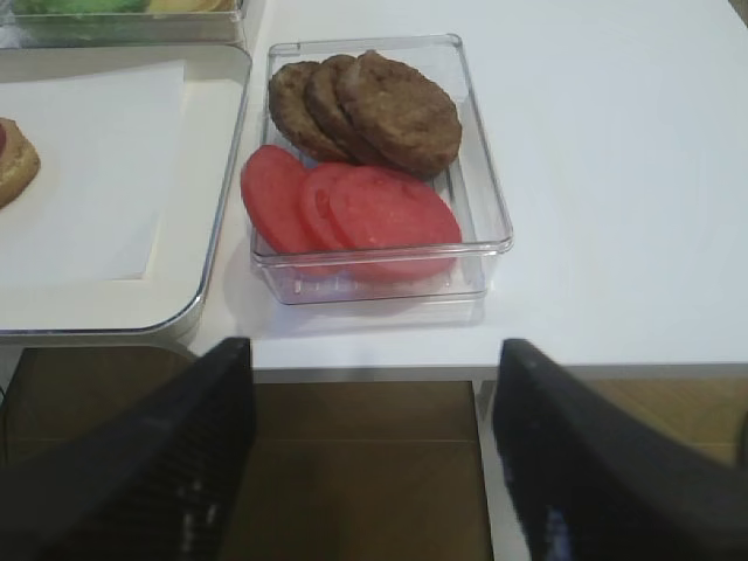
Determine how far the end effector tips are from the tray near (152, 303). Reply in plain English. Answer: About 237 mm straight-line.
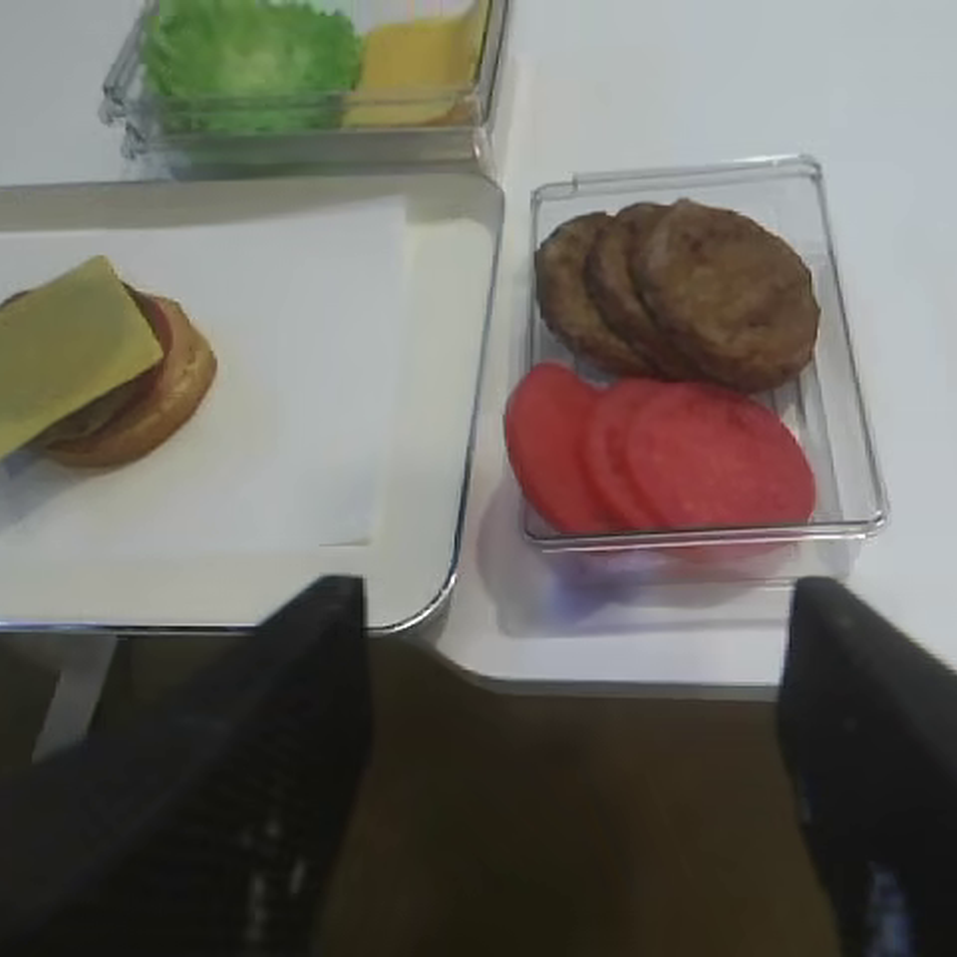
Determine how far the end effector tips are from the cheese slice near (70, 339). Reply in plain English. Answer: About 397 mm straight-line.
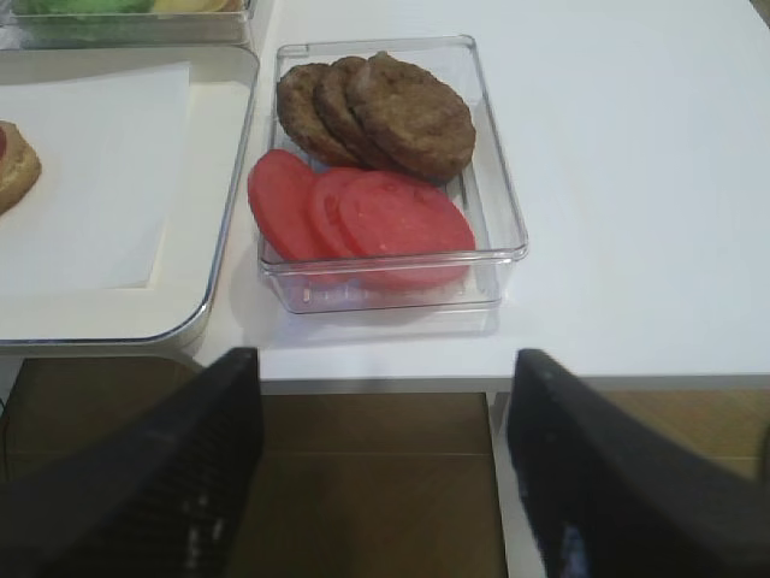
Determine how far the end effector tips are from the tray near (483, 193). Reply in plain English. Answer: About 272 mm straight-line.
